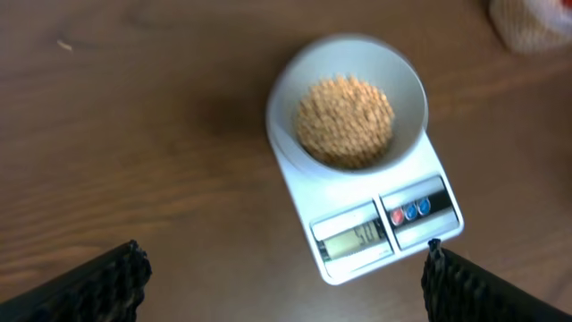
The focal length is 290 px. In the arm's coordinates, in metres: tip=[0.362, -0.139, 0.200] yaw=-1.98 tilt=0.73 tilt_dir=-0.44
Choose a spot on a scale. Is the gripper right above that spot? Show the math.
Scale: at (380, 208)
Going straight down, the gripper lands at: (281, 250)
Offset right in the picture ≈ 0.095 m
Offset up in the picture ≈ 0.039 m
Picture right, in the arm's axes = (cos(yaw), sin(yaw)) = (cos(-1.98), sin(-1.98)) = (-0.398, -0.917)
Picture up, in the arm's axes = (-sin(yaw), cos(yaw)) = (0.917, -0.398)
Move = offset right × picture right + offset up × picture up = 0.095 × (-0.398, -0.917) + 0.039 × (0.917, -0.398) = (-0.002, -0.103) m
Goal = tip + move = (0.362, -0.139) + (-0.002, -0.103) = (0.360, -0.242) m
Distance to move = √((-0.002)² + (-0.103)²) = 0.103 m
Lined up (within 0.02 m)? 0.103 ≥ 0.02, so no
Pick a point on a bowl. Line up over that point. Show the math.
Bowl: at (344, 55)
Going straight down, the gripper lands at: (281, 250)
Offset right in the picture ≈ 0.054 m
Offset up in the picture ≈ 0.169 m
Picture right, in the arm's axes = (cos(yaw), sin(yaw)) = (cos(-1.98), sin(-1.98)) = (-0.398, -0.917)
Picture up, in the arm's axes = (-sin(yaw), cos(yaw)) = (0.917, -0.398)
Move = offset right × picture right + offset up × picture up = 0.054 × (-0.398, -0.917) + 0.169 × (0.917, -0.398) = (0.133, -0.117) m
Goal = tip + move = (0.362, -0.139) + (0.133, -0.117) = (0.495, -0.256) m
Distance to move = √(0.133² + (-0.117)²) = 0.177 m
Lined up before the move (within 0.02 m)? 0.177 ≥ 0.02, so no
